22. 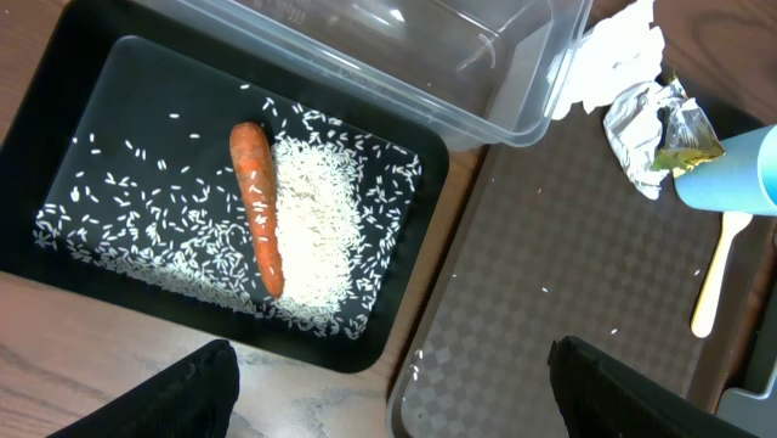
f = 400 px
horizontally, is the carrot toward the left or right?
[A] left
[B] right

A

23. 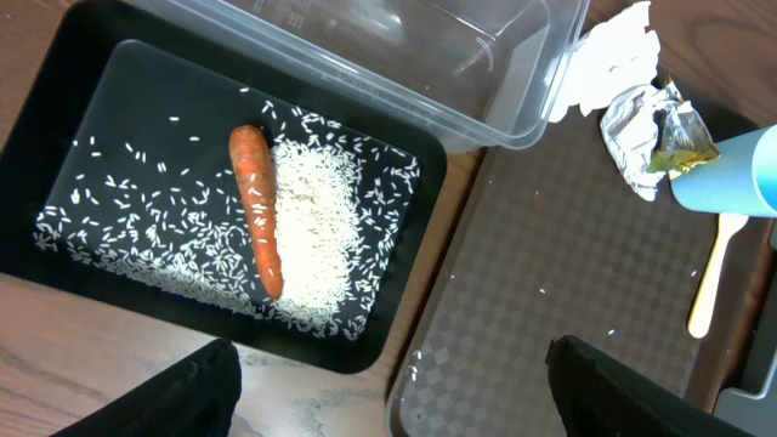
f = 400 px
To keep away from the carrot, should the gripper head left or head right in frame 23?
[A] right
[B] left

A

